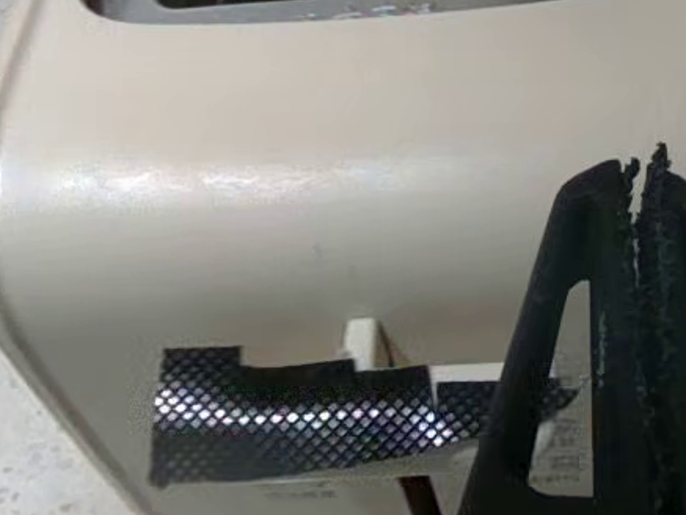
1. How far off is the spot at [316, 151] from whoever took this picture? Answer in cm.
about 14 centimeters
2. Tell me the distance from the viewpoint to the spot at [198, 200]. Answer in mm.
about 147 millimeters
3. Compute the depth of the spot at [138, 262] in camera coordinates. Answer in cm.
about 15 centimeters
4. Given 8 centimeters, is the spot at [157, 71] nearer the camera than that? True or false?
false
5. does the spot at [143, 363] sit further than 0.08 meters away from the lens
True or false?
true
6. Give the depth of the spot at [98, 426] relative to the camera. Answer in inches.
about 7 inches
